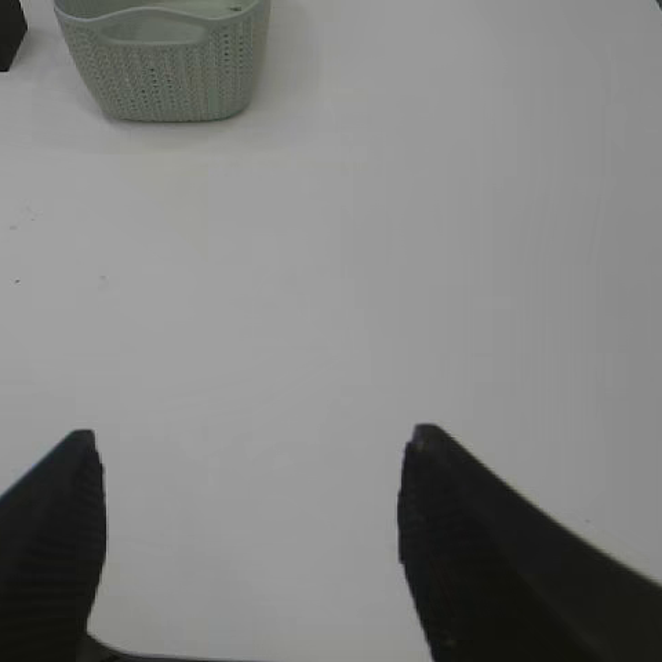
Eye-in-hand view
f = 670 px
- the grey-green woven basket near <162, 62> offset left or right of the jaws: 53 mm to the left
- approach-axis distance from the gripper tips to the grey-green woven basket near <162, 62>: 406 mm
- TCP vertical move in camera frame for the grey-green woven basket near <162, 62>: Up
